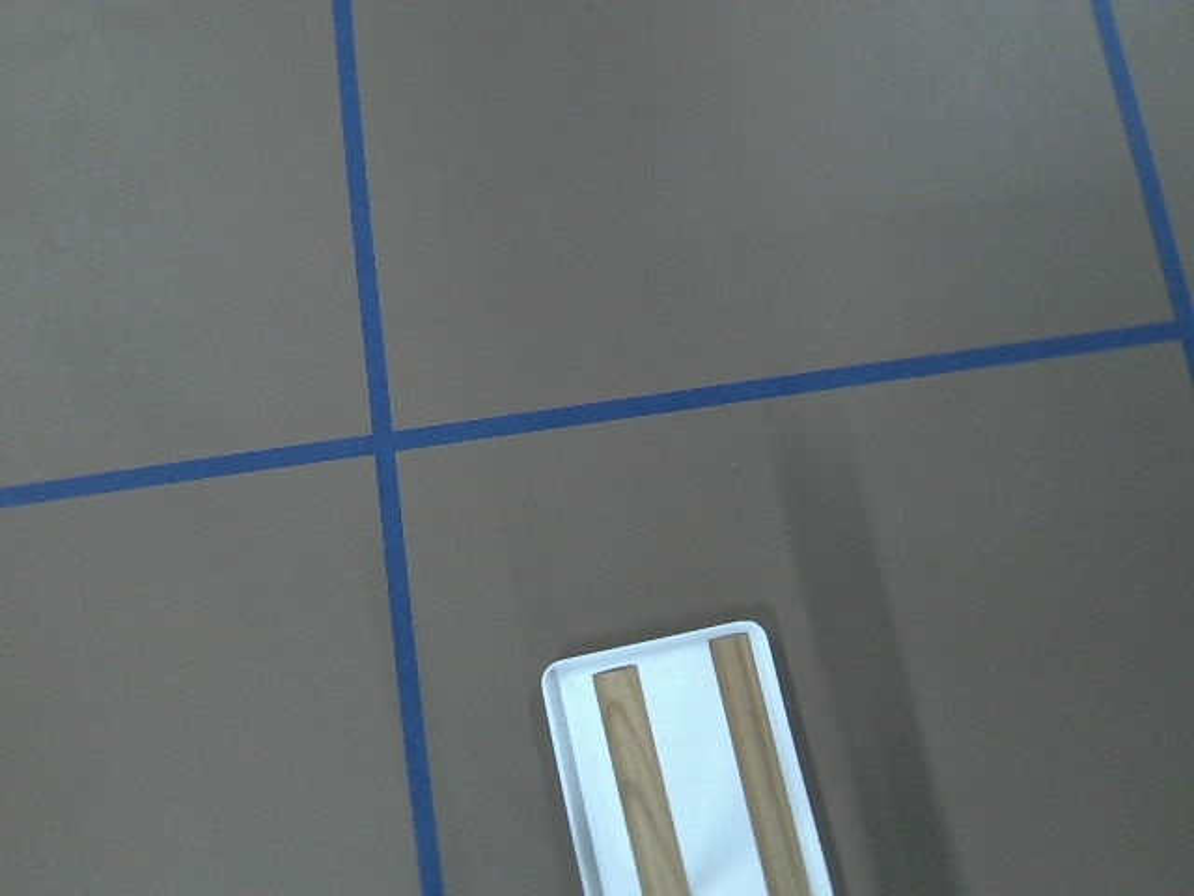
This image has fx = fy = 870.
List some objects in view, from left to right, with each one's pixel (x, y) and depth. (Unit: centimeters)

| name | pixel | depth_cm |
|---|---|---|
| wooden strip | [620, 697] | 39.3 |
| white rectangular tray | [680, 687] | 39.8 |
| wooden strip | [741, 693] | 34.9 |

